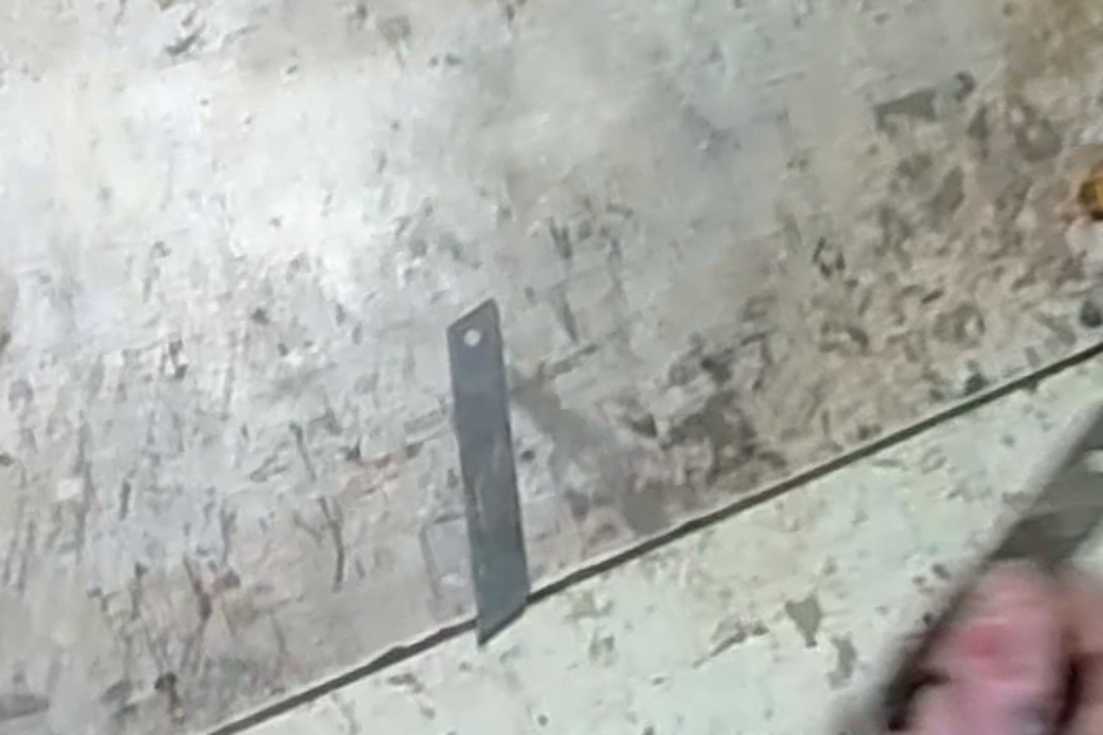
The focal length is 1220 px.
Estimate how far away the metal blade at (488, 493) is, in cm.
39.1
